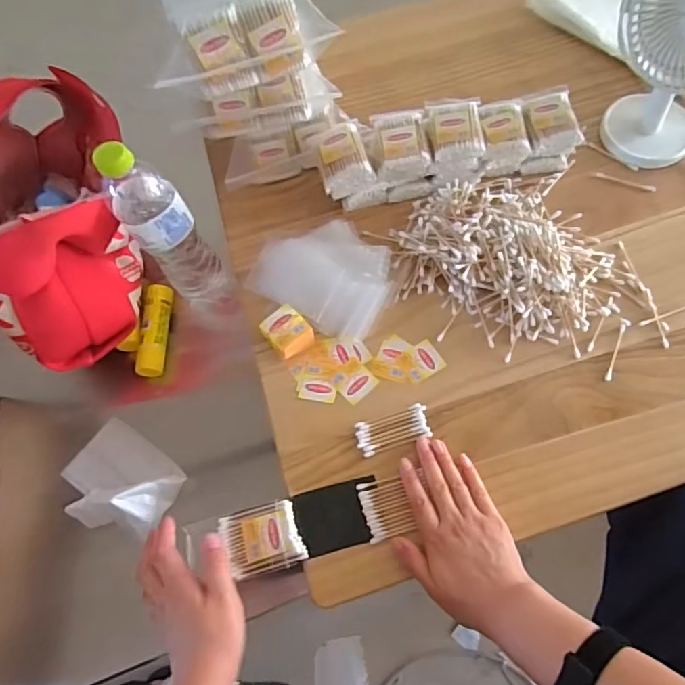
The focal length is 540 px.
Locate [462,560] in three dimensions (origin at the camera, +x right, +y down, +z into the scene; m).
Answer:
(0.106, 0.192, 0.448)

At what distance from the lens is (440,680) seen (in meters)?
0.868

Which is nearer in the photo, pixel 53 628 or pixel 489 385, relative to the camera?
pixel 489 385

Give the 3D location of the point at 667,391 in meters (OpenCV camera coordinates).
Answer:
(0.343, 0.052, 0.522)

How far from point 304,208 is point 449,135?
20.7 cm

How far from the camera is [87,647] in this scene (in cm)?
66.3

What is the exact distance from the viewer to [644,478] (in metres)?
0.480

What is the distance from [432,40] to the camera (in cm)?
79.9

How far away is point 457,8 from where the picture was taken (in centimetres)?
82.6

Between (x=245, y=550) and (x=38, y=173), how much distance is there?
516 millimetres

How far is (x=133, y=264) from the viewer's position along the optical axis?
67.2 cm

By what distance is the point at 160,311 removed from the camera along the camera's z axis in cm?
69.9

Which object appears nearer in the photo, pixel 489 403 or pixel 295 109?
pixel 489 403

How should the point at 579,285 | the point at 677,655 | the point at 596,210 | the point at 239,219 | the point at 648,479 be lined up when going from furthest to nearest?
the point at 239,219 > the point at 596,210 > the point at 579,285 > the point at 648,479 > the point at 677,655

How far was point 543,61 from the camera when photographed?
0.749 m

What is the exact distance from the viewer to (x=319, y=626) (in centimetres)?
92.1

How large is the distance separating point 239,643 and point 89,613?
1.155 ft

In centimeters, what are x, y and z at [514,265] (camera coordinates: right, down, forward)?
(18.9, -8.2, 56.9)

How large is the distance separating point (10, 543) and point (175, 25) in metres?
0.587

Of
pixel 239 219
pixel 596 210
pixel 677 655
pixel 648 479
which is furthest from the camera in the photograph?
pixel 239 219

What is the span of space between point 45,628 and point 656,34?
95.2 cm

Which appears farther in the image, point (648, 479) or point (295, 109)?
point (295, 109)

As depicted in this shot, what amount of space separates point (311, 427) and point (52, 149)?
1.530 ft
